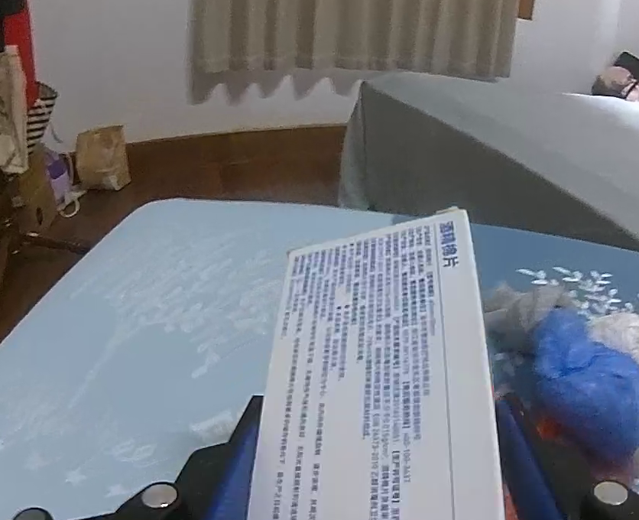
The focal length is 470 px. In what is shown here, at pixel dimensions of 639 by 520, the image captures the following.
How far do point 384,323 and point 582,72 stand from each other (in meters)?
3.01

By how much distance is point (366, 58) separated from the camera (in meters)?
1.97

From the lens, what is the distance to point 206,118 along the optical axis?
2.00 meters

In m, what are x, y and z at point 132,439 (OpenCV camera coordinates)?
(-0.104, 0.095, 0.228)

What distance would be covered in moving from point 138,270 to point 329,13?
5.931 ft

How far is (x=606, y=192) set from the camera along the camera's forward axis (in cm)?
73.2

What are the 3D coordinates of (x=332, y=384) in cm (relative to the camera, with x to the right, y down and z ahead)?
(0.3, 2.8, 10.5)

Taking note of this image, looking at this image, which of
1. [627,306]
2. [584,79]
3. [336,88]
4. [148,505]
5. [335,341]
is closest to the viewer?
[148,505]

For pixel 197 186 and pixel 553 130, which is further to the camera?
pixel 197 186

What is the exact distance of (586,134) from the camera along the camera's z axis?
1.07 meters

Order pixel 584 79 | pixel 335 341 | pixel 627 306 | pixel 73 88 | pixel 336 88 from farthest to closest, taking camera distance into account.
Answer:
pixel 584 79
pixel 336 88
pixel 73 88
pixel 627 306
pixel 335 341

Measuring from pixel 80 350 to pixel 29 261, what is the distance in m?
1.34

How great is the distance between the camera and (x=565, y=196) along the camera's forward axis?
0.77m

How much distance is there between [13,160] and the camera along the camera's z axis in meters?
1.10

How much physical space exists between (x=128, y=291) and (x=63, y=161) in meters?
1.79

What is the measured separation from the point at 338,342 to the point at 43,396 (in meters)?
0.23

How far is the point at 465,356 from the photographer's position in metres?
0.10

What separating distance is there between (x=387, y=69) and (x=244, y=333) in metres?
1.97

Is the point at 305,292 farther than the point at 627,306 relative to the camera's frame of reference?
No

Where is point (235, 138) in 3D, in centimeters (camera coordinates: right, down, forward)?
(-38.8, -54.3, 204.4)

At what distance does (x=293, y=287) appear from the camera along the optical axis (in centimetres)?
13.3

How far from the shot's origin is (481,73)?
2.13 metres

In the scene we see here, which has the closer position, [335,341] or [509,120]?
[335,341]
